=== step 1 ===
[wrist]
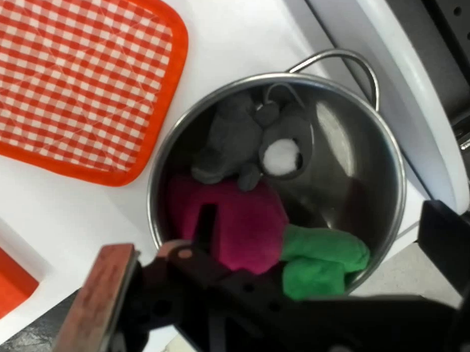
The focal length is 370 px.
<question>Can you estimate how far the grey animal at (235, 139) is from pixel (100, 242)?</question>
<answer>114 millimetres</answer>
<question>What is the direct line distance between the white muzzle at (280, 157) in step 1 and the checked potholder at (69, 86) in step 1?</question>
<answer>123 millimetres</answer>
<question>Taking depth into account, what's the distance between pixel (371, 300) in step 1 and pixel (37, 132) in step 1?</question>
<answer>197 millimetres</answer>
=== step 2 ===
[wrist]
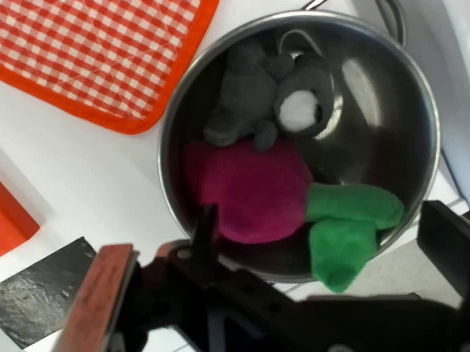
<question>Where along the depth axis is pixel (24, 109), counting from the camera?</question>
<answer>211 millimetres</answer>
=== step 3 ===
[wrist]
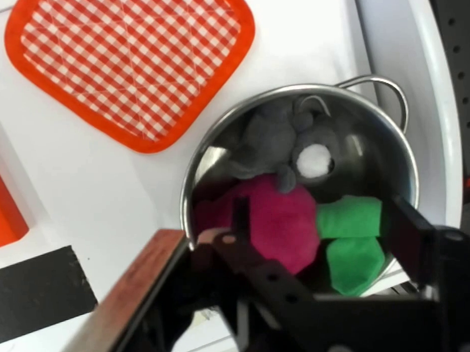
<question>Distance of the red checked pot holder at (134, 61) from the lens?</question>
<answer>214 millimetres</answer>
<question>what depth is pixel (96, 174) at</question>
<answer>231 millimetres</answer>
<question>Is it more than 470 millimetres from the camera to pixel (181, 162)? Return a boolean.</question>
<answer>false</answer>
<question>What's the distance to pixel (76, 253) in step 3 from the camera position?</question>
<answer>243 millimetres</answer>
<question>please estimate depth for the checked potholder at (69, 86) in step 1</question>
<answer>210 millimetres</answer>
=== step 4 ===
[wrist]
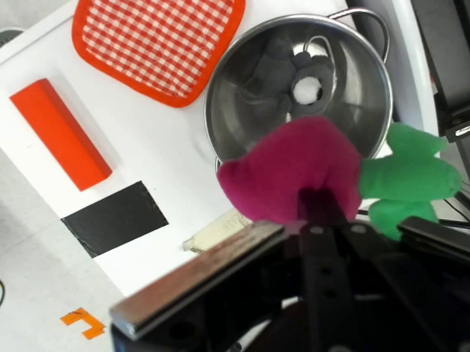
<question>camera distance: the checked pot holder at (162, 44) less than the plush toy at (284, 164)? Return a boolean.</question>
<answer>false</answer>
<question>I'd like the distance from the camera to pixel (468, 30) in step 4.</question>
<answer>374 millimetres</answer>
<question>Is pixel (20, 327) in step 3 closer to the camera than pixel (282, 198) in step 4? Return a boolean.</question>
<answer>false</answer>
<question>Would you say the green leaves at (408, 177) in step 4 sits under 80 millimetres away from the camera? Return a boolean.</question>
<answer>false</answer>
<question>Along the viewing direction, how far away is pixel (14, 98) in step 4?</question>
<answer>297 millimetres</answer>
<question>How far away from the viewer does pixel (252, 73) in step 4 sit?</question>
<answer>268 millimetres</answer>
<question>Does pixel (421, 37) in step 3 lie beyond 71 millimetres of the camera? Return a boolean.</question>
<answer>true</answer>
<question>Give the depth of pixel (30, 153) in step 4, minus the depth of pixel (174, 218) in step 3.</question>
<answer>87 millimetres</answer>
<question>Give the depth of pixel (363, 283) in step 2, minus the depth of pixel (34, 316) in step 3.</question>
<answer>1125 millimetres</answer>
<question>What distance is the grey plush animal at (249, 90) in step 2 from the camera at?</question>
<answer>177 millimetres</answer>
